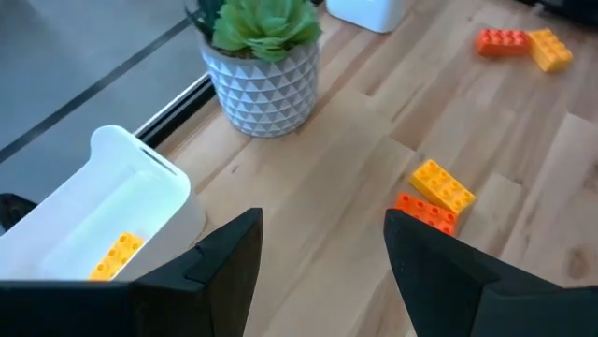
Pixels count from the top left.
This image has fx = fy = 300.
What's the lateral misalignment of the yellow-orange block near (117, 255) relative to the jaws? Left by 19.6 centimeters
How far must I push the gripper forward so the fingertips line up with the yellow-orange block near (117, 255)? 15.9 centimeters
From the wrist camera's point of view, how high or low is the yellow-orange block near (117, 255) relative to the gripper's aim? Down by 12.7 centimeters
